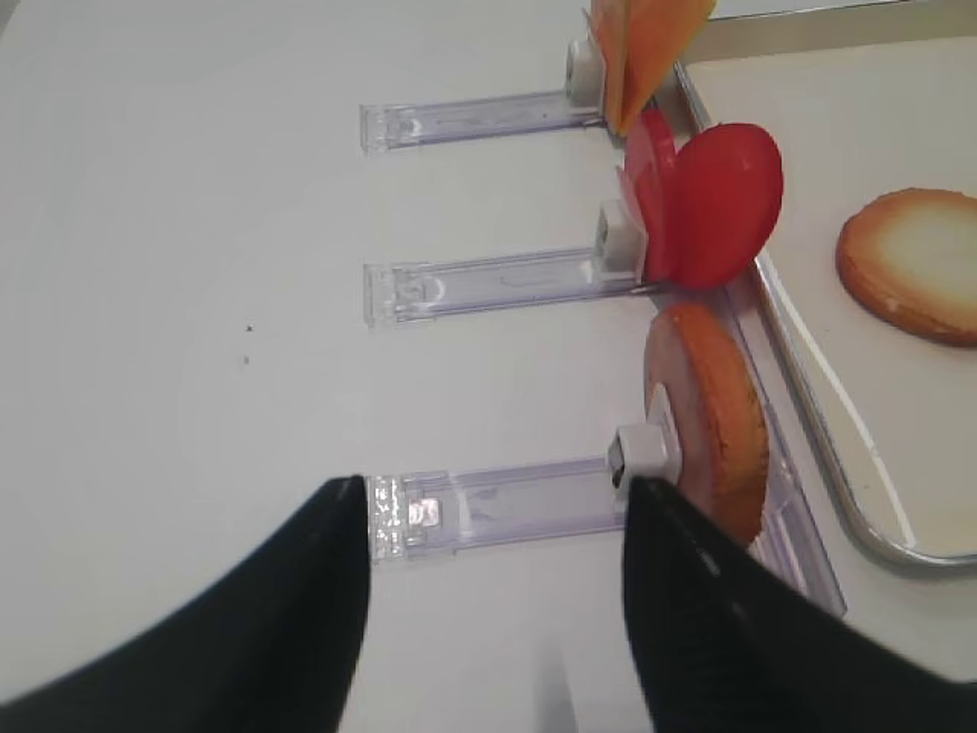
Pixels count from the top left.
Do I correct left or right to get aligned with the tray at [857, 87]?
right
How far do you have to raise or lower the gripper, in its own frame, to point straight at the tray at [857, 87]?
1.7 in up
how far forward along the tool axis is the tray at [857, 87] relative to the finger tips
approx. 14.1 in
